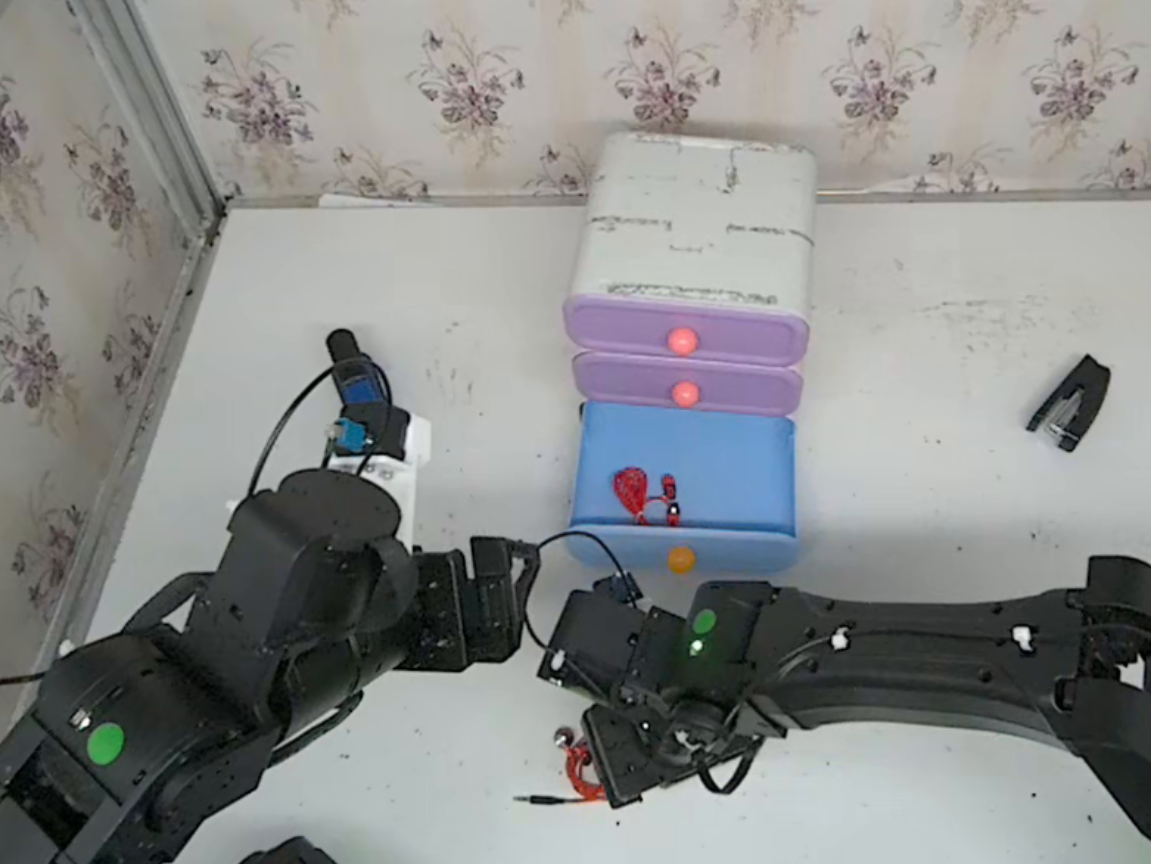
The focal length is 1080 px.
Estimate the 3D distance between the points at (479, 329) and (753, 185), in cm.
35.2
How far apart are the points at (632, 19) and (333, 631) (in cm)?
75.7
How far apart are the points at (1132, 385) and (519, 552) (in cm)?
70.3
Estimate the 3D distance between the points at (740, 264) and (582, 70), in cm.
36.5
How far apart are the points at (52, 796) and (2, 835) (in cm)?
2.3
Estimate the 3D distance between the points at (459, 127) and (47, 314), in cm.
44.3
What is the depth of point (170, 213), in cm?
121.0
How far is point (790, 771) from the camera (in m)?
0.840
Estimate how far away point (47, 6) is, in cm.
98.7
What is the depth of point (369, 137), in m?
1.201
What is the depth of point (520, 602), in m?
0.621
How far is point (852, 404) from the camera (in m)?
1.061
